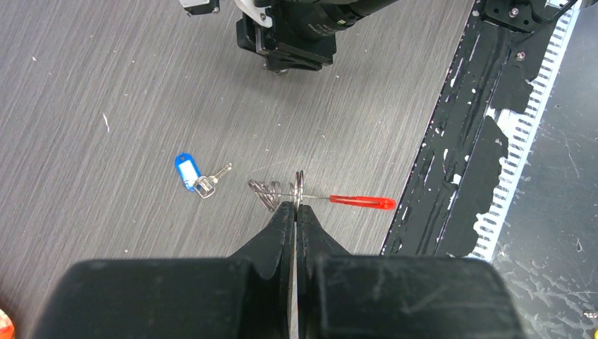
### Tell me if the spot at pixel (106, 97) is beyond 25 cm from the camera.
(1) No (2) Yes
(2)

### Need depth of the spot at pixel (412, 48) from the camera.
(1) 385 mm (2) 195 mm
(1)

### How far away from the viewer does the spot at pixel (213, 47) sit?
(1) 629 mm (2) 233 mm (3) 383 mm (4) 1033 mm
(3)

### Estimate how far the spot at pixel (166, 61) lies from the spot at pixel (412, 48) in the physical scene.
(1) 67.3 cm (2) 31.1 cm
(2)

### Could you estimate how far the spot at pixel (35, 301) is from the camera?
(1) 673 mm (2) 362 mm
(2)

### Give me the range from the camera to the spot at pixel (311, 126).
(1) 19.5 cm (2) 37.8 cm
(2)

